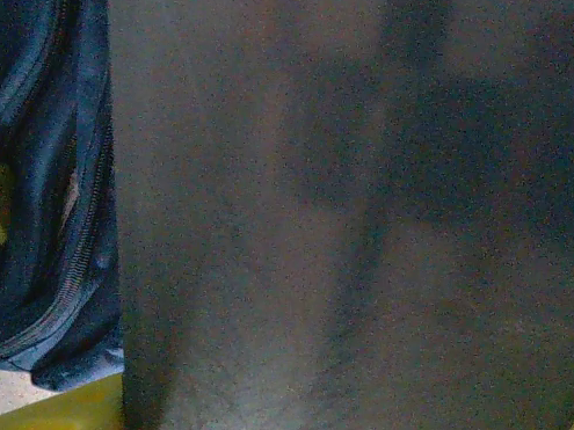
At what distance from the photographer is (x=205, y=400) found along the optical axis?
0.074 metres

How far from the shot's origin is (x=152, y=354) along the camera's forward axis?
0.073 metres

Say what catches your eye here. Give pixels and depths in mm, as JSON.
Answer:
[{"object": "flat black case", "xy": [387, 177], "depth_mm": 58}]

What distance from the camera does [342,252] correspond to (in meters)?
0.062

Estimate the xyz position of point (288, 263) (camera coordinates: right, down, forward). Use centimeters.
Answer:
(0.0, 0.7, 6.4)

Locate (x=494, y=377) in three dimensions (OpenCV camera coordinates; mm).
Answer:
(31, 24, 64)

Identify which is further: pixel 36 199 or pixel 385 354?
pixel 36 199

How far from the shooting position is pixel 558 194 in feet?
0.179

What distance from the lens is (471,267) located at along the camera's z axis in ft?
0.194

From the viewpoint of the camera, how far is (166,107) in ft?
0.197

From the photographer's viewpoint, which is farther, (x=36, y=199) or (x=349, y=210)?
(x=36, y=199)

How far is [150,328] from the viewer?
72 millimetres

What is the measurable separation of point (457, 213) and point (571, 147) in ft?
0.051

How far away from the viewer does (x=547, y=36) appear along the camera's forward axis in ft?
0.162

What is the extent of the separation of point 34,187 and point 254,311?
211 mm

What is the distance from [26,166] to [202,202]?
0.216m

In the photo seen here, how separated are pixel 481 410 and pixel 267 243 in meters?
0.042
